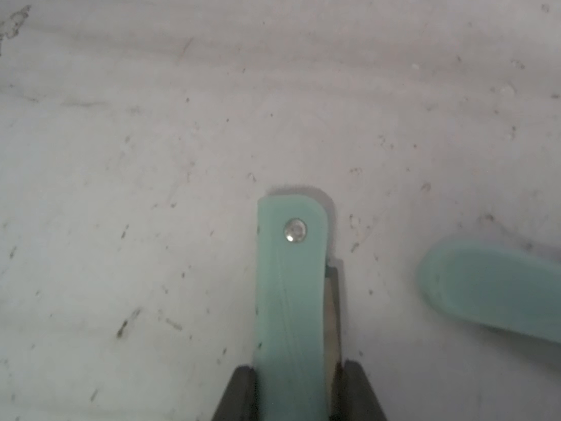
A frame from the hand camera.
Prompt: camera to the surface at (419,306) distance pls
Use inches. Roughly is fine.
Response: The z-distance from the camera to the surface at (419,306) is 4 in.

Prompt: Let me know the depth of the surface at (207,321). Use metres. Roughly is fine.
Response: The surface at (207,321) lies at roughly 0.11 m from the camera.

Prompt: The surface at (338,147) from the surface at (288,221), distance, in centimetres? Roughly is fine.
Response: The surface at (338,147) and the surface at (288,221) are 3 cm apart.

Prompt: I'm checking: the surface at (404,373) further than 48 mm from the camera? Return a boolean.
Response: true

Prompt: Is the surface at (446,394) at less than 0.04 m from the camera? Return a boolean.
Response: false

